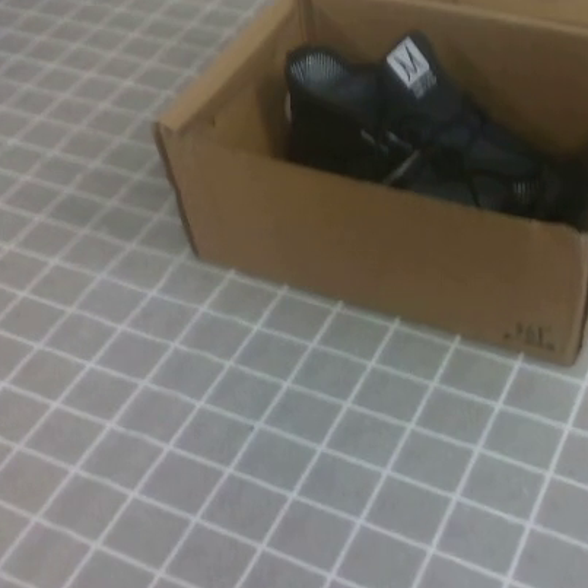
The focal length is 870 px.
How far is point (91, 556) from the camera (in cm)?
54.3
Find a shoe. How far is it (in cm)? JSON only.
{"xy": [393, 121], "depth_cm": 68.6}
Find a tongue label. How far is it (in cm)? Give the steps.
Location: (409, 63)
Endpoints: (396, 47), (428, 87)
Size in pixels = √((428 − 396)² + (87 − 47)²) = 51 px
Physical size ≈ 3.9 cm
Distance from the camera = focal length × physical size / size in pixels = 870 × 3.9 / 51 = 66.5 cm
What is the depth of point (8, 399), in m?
0.631
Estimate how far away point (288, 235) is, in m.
0.641
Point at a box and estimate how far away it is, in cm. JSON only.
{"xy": [571, 63], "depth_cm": 68.0}
